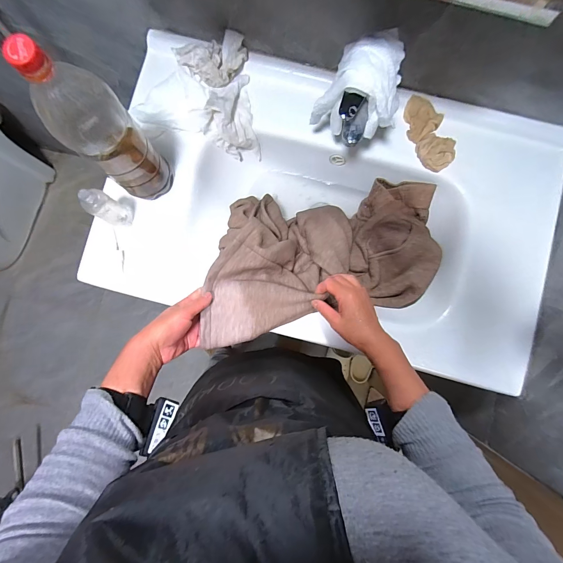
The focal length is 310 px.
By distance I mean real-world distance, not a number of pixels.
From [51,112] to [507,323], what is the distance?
70.8cm

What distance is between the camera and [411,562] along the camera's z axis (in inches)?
6.19

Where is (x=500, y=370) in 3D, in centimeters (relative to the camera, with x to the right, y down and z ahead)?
(37.3, 15.1, 52.7)

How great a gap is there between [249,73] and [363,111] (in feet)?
0.840

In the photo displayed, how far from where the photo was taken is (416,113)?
0.545m

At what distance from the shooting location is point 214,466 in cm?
20.5

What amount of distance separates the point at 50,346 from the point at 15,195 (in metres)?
0.628

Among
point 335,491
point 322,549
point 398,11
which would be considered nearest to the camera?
point 322,549

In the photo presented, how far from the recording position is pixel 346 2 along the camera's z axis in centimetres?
43.8

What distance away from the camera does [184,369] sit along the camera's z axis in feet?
4.433

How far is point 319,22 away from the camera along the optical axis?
47.8 cm

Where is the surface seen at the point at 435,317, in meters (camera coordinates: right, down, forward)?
(0.271, 0.064, 0.546)

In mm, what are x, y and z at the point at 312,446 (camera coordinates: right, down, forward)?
(21, 112, 211)

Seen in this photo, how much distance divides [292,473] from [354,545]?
47 mm

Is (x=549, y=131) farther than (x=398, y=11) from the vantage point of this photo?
Yes

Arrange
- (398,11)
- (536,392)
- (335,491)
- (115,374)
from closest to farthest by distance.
(335,491) < (115,374) < (398,11) < (536,392)

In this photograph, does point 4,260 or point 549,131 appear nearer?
point 549,131

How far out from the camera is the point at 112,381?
0.375 meters

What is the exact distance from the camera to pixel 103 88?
0.350 metres

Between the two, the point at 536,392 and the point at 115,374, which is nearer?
the point at 115,374

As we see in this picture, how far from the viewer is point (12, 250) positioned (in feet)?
4.323

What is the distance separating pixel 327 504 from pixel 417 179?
581 mm

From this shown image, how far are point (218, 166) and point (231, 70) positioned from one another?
16.3 centimetres
